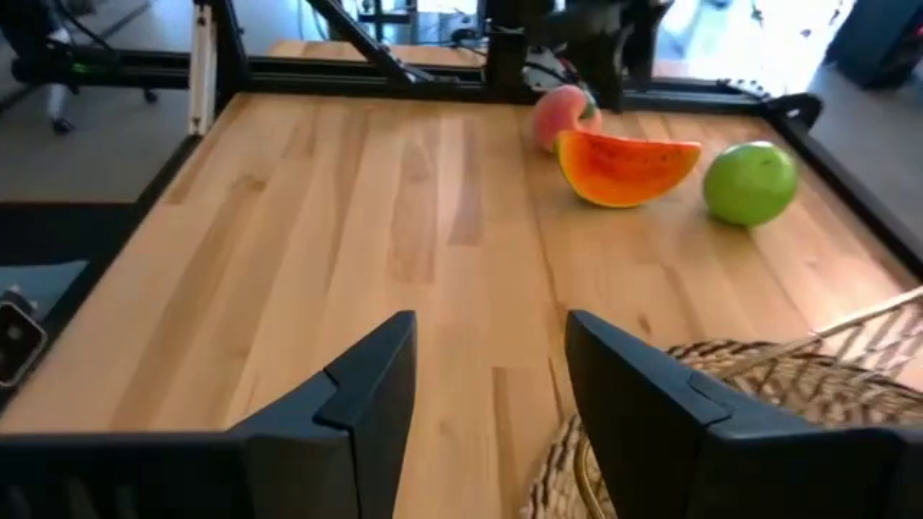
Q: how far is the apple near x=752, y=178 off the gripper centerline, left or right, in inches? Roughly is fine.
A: Right: 10 inches
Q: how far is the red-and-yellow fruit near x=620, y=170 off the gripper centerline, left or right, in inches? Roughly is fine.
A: Right: 6 inches
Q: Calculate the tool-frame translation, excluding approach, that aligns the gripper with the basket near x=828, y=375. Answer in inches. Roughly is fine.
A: Right: 10 inches; down: 6 inches
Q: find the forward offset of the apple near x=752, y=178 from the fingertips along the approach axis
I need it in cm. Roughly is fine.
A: 34 centimeters
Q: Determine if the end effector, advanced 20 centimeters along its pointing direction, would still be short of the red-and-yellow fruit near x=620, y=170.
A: Yes
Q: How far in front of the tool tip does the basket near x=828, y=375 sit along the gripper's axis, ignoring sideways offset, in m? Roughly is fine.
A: 0.20 meters
